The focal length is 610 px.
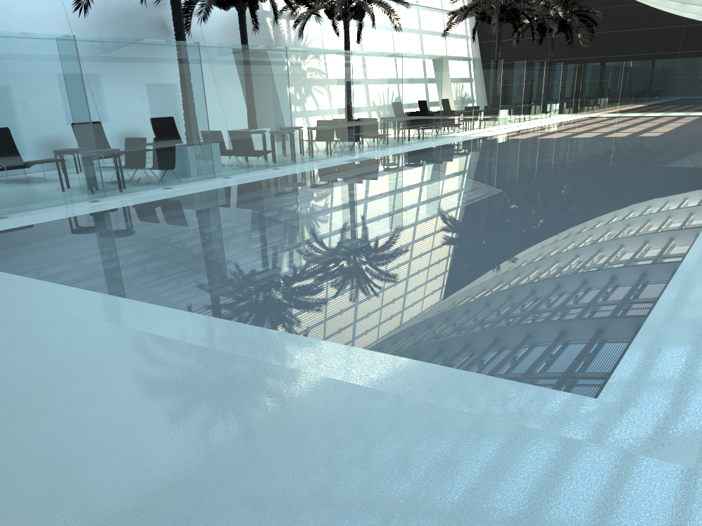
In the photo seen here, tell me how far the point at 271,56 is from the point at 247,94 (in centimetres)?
123

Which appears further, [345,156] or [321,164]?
[345,156]

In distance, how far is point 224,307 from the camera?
5291 mm

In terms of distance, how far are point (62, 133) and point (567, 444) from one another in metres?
10.5

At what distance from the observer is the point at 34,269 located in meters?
6.83

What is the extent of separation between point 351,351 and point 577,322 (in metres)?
1.77

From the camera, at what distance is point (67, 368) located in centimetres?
400

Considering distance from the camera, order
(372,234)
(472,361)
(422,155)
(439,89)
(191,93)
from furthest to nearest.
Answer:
(439,89)
(422,155)
(191,93)
(372,234)
(472,361)

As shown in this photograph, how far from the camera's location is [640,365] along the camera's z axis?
384 centimetres

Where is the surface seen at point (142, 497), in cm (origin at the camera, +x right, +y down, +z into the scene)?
(-92, 102, 256)

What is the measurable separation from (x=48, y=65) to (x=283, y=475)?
10.2 metres

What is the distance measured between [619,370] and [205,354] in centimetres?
270

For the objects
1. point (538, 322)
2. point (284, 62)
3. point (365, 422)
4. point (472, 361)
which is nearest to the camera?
point (365, 422)

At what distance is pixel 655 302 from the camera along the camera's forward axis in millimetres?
5043

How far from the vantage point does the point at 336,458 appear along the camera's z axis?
283 centimetres

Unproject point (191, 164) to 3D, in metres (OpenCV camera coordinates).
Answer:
(-3.36, -2.01, 13.46)

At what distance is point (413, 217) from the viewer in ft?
29.5

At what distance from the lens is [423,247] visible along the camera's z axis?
7177 mm

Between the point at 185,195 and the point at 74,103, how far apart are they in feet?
7.57

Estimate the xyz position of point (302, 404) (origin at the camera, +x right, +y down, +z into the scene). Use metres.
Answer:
(-0.27, 0.79, 3.38)

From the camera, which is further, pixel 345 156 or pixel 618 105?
pixel 618 105

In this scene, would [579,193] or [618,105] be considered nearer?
[579,193]

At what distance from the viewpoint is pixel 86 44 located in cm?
1132
